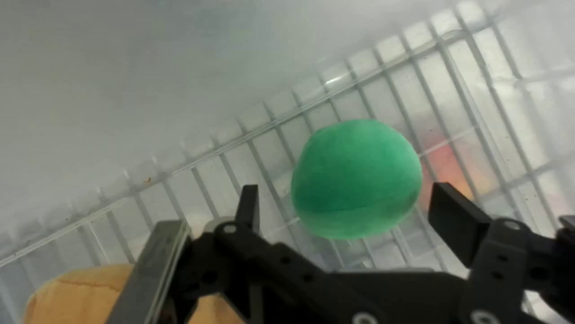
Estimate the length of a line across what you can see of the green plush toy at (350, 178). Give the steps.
Physical size ≈ 6.4 cm
Edge pixels: (290, 183), (422, 174)
Size in the image = √((422 − 290)² + (183 − 174)²) = 132 px
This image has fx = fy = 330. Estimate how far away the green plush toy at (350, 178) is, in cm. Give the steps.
Distance from the camera = focal length × physical size / size in the image = 330 × 6.4 / 132 = 16.0 cm
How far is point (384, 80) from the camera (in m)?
0.210
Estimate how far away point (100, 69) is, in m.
0.192
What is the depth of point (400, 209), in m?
0.155
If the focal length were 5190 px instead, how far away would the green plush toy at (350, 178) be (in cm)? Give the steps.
Distance from the camera = focal length × physical size / size in the image = 5190 × 6.4 / 132 = 251.6 cm
